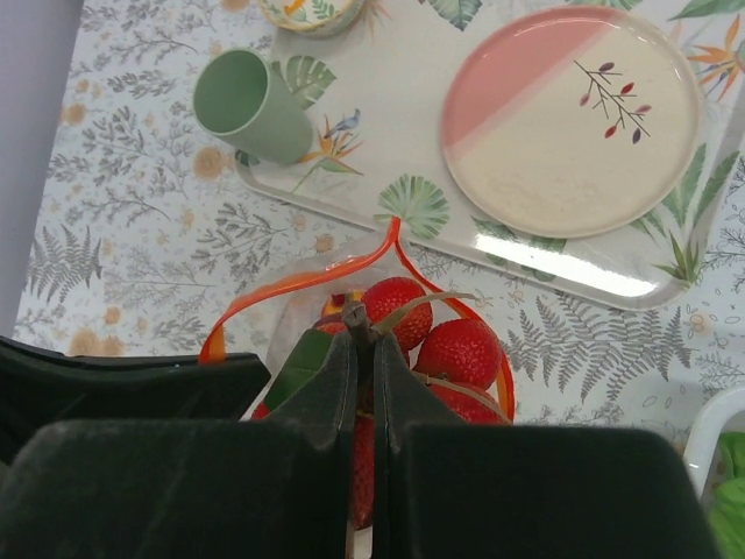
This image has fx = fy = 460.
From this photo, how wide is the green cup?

Approximately 7.0 centimeters.

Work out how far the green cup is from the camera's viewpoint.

Approximately 42.0 centimeters.

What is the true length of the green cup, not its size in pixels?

Approximately 11.6 centimeters.

